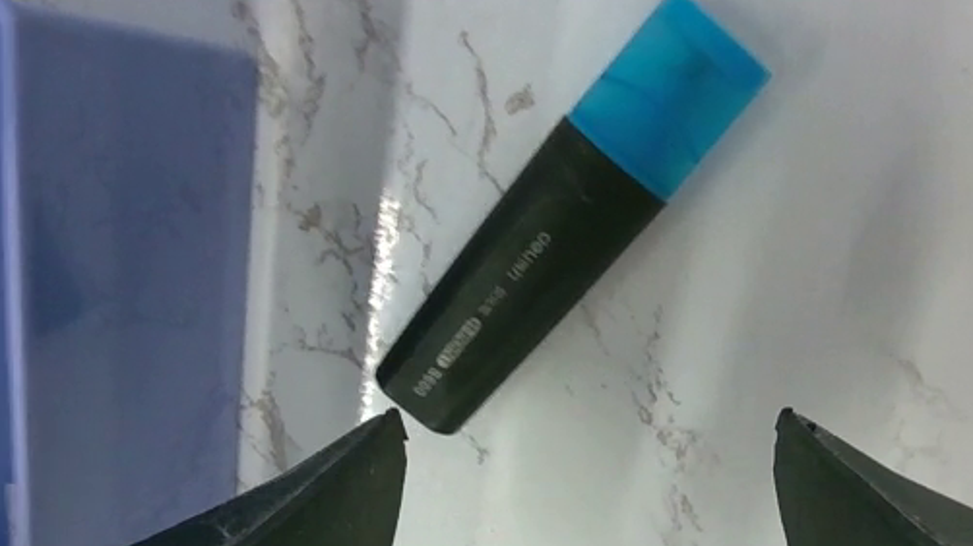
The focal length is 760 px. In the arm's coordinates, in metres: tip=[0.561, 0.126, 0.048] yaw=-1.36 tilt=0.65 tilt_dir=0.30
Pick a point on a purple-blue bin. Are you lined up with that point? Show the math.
Purple-blue bin: at (117, 128)
Where the gripper would land if lowered vertically: (596, 390)
Error right in the image ≈ -0.075 m
Error up in the image ≈ 0.058 m
Image right, in the arm's axes = (cos(yaw), sin(yaw)) = (cos(-1.36), sin(-1.36)) = (0.209, -0.978)
Image up, in the arm's axes = (-sin(yaw), cos(yaw)) = (0.978, 0.209)
Move = error right × image right + error up × image up = -0.075 × (0.209, -0.978) + 0.058 × (0.978, 0.209) = (0.041, 0.085) m
New position = tip + move = (0.561, 0.126) + (0.041, 0.085) = (0.602, 0.211) m
Distance to move = √(0.041² + 0.085²) = 0.094 m
Lined up (within 0.02 m)? 0.094 ≥ 0.02, so no
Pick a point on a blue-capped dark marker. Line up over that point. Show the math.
Blue-capped dark marker: at (621, 153)
Where the gripper would land if lowered vertically: (596, 390)
Error right in the image ≈ 0.006 m
Error up in the image ≈ 0.054 m
Image right, in the arm's axes = (cos(yaw), sin(yaw)) = (cos(-1.36), sin(-1.36)) = (0.209, -0.978)
Image up, in the arm's axes = (-sin(yaw), cos(yaw)) = (0.978, 0.209)
Move = error right × image right + error up × image up = 0.006 × (0.209, -0.978) + 0.054 × (0.978, 0.209) = (0.054, 0.005) m
New position = tip + move = (0.561, 0.126) + (0.054, 0.005) = (0.615, 0.131) m
Distance to move = √(0.054² + 0.005²) = 0.054 m
Lined up already (within 0.02 m)? 0.054 ≥ 0.02, so no
